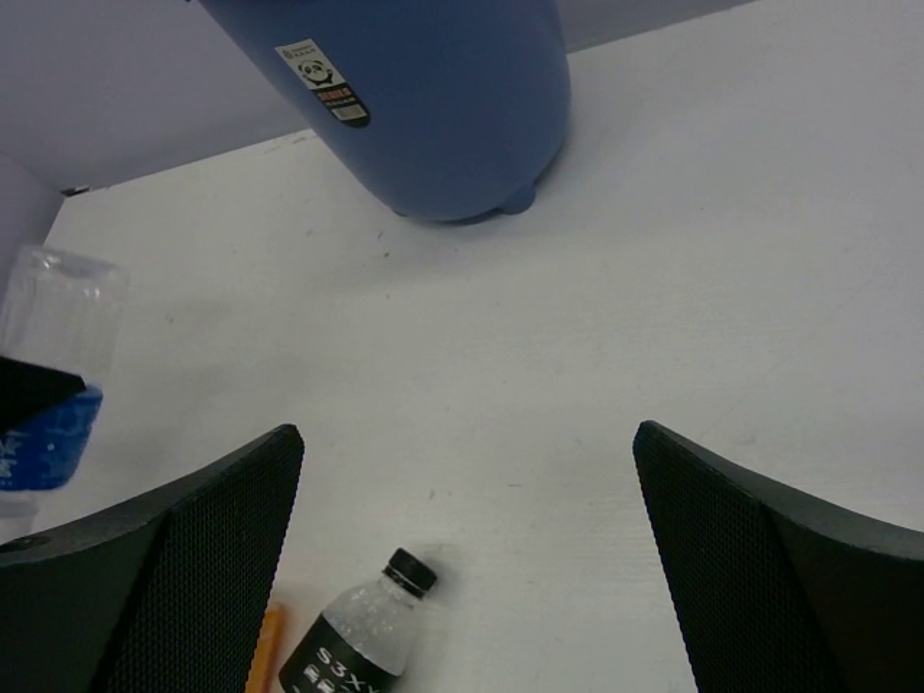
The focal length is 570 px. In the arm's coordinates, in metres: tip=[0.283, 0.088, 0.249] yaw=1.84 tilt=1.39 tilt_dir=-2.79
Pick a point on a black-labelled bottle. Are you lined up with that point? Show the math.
Black-labelled bottle: pixel (354, 650)
Spot straight below the gripper: (621, 557)
Gap right in the image ≈ -0.149 m
Gap up in the image ≈ -0.051 m
Image right, in the arm's axes = (cos(yaw), sin(yaw)) = (cos(1.84), sin(1.84)) = (-0.266, 0.964)
Image up, in the arm's axes = (-sin(yaw), cos(yaw)) = (-0.964, -0.266)
Move = gap right × image right + gap up × image up = -0.149 × (-0.266, 0.964) + (-0.051) × (-0.964, -0.266) = (0.089, -0.130) m
Target = tip + move = (0.283, 0.088) + (0.089, -0.130) = (0.372, -0.042) m
Length of the move = √(0.089² + (-0.130)²) = 0.158 m
Lined up (within 0.02 m)? 0.158 ≥ 0.02, so no
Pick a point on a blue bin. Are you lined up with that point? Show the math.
Blue bin: pixel (438, 97)
Spot straight below the gripper: (621, 557)
Gap right in the image ≈ -0.058 m
Gap up in the image ≈ 0.258 m
Image right, in the arm's axes = (cos(yaw), sin(yaw)) = (cos(1.84), sin(1.84)) = (-0.266, 0.964)
Image up, in the arm's axes = (-sin(yaw), cos(yaw)) = (-0.964, -0.266)
Move = gap right × image right + gap up × image up = -0.058 × (-0.266, 0.964) + 0.258 × (-0.964, -0.266) = (-0.233, -0.125) m
Target = tip + move = (0.283, 0.088) + (-0.233, -0.125) = (0.050, -0.037) m
Length of the move = √((-0.233)² + (-0.125)²) = 0.264 m
Lined up (within 0.02 m)? 0.264 ≥ 0.02, so no
